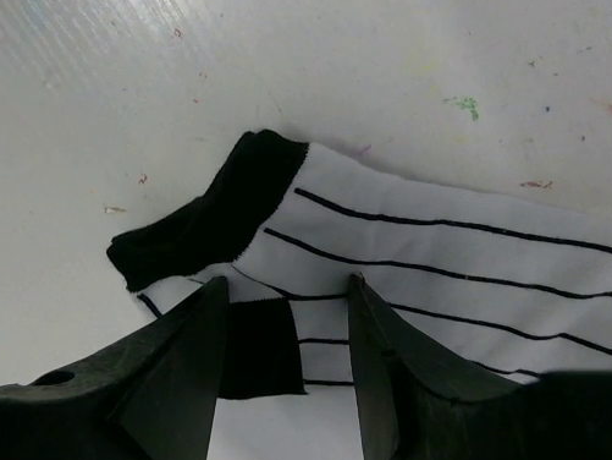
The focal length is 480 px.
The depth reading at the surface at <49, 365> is 178 mm.
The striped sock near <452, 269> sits 141 mm from the camera.
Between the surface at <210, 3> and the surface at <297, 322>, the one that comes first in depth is the surface at <210, 3>.
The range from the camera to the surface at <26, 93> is 133 mm.
